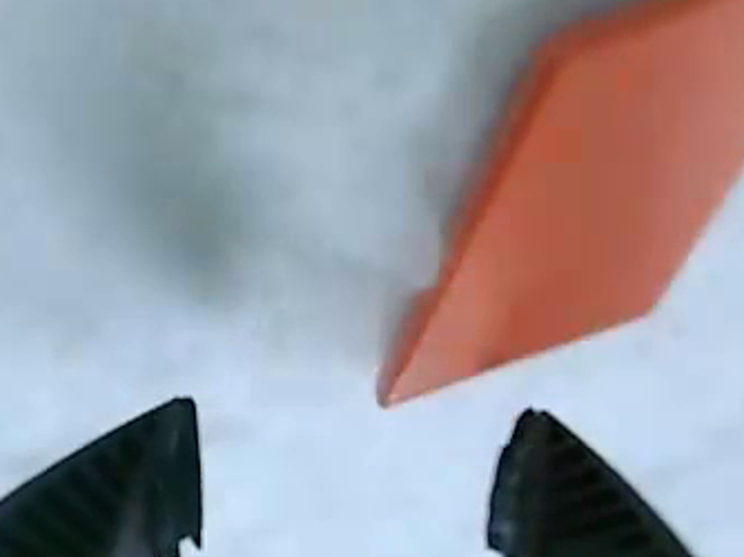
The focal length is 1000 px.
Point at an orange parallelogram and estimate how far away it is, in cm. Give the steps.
Pixel: (642, 108)
Opposite edges: (524, 84), (714, 208)
Size in pixels = √((714 − 524)² + (208 − 84)²) = 227 px
Real size ≈ 2.8 cm
Depth = focal length × real size / size in pixels = 1000 × 2.8 / 227 = 12.3 cm
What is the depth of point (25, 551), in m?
0.098
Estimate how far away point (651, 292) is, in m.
0.126
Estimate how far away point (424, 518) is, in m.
0.147
